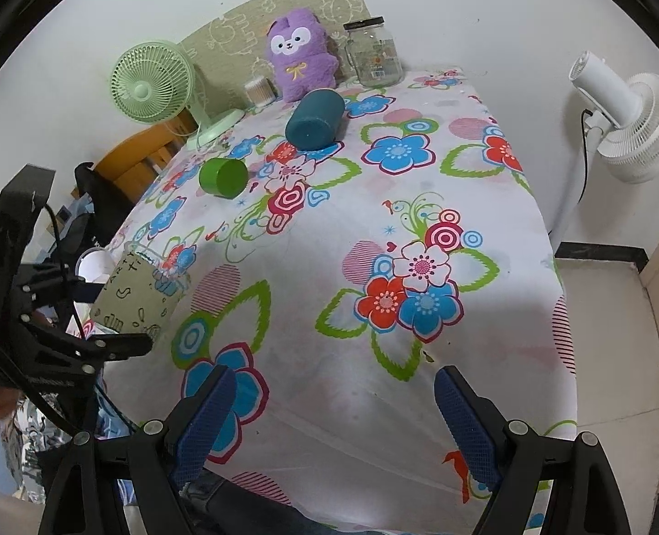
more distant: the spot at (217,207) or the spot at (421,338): The spot at (217,207).
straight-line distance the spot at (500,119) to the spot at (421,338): 66.5 centimetres.
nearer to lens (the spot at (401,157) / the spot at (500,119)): The spot at (401,157).
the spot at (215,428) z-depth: 8.4 centimetres.
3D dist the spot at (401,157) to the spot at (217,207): 23.6 centimetres.
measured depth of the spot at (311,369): 17.0 centimetres.
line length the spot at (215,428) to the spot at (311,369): 9.2 centimetres.
